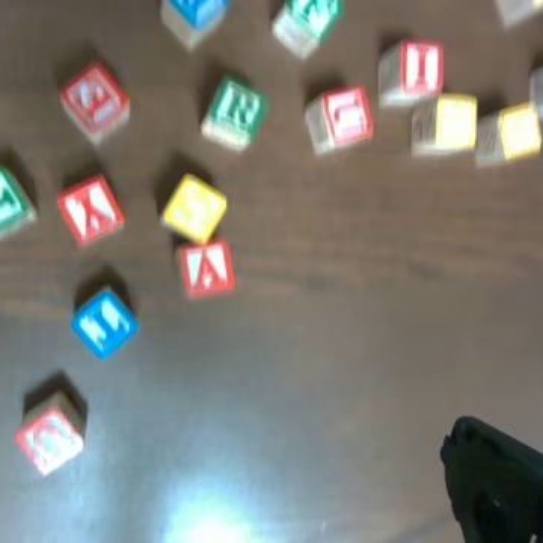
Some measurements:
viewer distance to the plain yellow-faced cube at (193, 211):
298mm
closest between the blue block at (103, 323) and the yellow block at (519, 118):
the blue block
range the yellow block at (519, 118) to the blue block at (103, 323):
313mm
